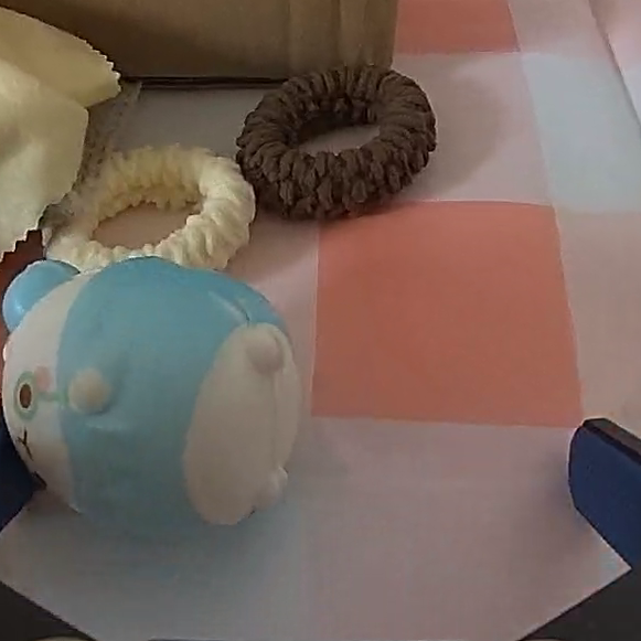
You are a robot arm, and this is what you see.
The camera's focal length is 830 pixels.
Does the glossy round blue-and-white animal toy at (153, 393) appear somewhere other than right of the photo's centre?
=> yes
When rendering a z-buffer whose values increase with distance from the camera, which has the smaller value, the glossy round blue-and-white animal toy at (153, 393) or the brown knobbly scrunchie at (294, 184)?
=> the glossy round blue-and-white animal toy
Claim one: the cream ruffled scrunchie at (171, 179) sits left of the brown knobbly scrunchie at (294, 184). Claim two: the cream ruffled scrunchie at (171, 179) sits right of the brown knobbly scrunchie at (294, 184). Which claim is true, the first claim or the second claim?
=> the first claim
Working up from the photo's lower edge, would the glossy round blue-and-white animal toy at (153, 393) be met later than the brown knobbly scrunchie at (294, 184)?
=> no
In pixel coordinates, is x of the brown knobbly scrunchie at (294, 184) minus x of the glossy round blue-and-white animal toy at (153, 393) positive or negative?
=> positive
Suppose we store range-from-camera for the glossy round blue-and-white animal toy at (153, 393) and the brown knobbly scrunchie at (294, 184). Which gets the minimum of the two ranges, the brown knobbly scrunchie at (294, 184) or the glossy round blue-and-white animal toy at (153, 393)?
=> the glossy round blue-and-white animal toy
